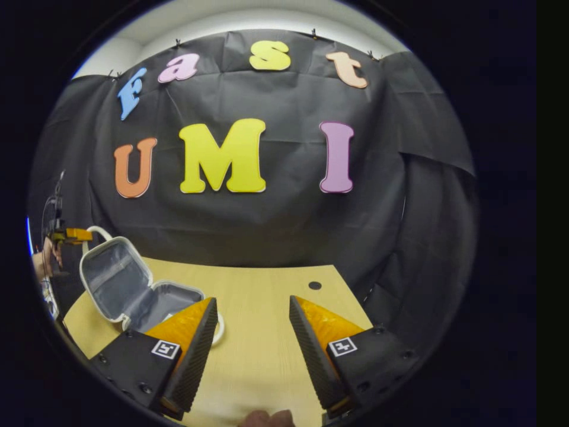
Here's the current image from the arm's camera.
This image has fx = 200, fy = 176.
Q1. Is the light wooden table at column 258, row 350 less than 7 inches out from the lens?
A1. No.

Q2. Is the spot at column 393, row 220 less than 20 inches out from the lens?
A2. No.

Q3. Is the spot at column 111, row 210 less than 50 inches out from the lens?
A3. Yes.

Q4. Is the spot at column 337, row 99 less than 10 inches out from the lens?
A4. No.

Q5. Is the spot at column 138, row 356 less than 1 inch out from the lens?
A5. No.

Q6. Is the spot at column 233, row 371 less than 30 inches out from the lens?
A6. Yes.

Q7. how about the spot at column 348, row 152, is it farther than 10 inches from the camera
A7. Yes.

Q8. How far into the scene is the spot at column 215, row 283, counting from the camera (inches)?
A8. 27.6 inches.

